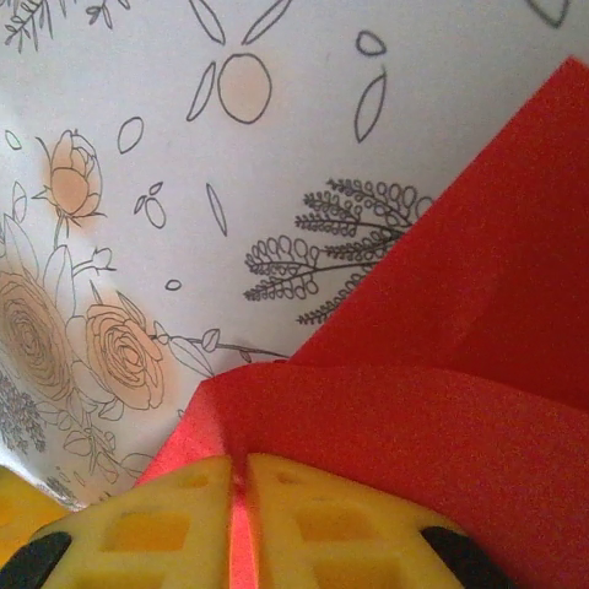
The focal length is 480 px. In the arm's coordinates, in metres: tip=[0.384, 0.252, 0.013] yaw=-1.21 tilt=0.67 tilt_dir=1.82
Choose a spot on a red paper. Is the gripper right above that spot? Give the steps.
Red paper: pixel (460, 389)
Spot straight below the gripper: (247, 474)
Offset right in the picture ≈ 0.035 m
Offset up in the picture ≈ 0.034 m
Picture right, in the arm's axes = (cos(yaw), sin(yaw)) = (cos(-1.21), sin(-1.21)) = (0.353, -0.936)
Picture up, in the arm's axes = (-sin(yaw), cos(yaw)) = (0.936, 0.353)
Move = offset right × picture right + offset up × picture up = 0.035 × (0.353, -0.936) + 0.034 × (0.936, 0.353) = (0.044, -0.021) m
Target = tip + move = (0.384, 0.252) + (0.044, -0.021) = (0.428, 0.231) m
Length of the move = √(0.044² + (-0.021)²) = 0.049 m
Lined up (within 0.02 m)? 0.049 ≥ 0.02, so no
